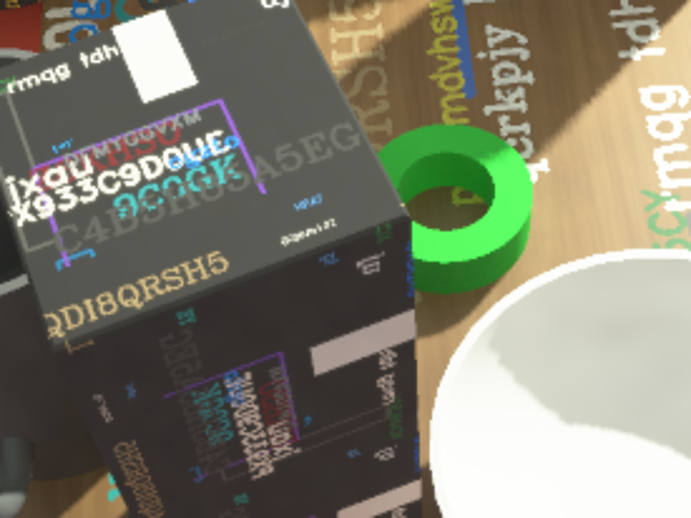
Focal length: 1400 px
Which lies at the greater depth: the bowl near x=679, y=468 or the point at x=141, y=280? the bowl near x=679, y=468
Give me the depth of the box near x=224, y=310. 25 centimeters
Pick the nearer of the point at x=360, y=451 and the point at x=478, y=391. the point at x=360, y=451
